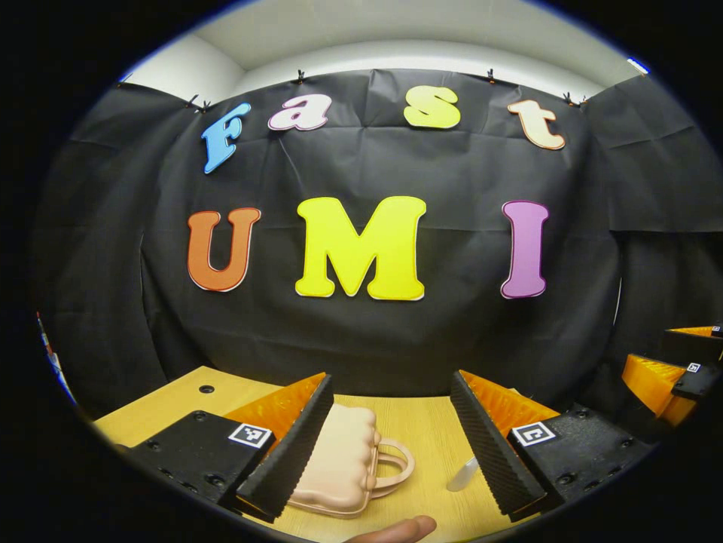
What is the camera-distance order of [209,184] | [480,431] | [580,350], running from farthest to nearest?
[209,184], [580,350], [480,431]

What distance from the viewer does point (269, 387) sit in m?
0.61

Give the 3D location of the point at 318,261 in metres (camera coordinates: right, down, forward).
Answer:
(-0.109, -0.029, 0.591)

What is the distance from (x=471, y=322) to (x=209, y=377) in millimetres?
833

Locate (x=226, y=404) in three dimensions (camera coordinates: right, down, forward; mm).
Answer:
(-393, 404, 483)

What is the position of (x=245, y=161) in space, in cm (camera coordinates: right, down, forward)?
(-38.8, -39.2, 62.6)

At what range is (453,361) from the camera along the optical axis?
0.56 m

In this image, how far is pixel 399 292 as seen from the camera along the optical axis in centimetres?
56.2

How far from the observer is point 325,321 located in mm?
589

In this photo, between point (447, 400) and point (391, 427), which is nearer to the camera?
point (391, 427)

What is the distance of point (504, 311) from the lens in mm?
530

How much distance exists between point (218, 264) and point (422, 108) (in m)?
0.80

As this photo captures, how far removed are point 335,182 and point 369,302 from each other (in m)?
0.36

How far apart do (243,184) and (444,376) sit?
86.1cm

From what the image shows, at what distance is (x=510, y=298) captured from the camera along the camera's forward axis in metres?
0.52

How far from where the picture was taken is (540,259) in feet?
1.64

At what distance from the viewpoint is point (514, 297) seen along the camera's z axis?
0.52 metres

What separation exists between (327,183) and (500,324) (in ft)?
2.04

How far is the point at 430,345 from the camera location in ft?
1.84

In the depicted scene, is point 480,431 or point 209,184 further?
point 209,184

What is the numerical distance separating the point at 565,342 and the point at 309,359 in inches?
29.69

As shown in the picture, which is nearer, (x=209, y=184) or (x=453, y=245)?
(x=453, y=245)

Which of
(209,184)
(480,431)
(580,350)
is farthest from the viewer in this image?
(209,184)
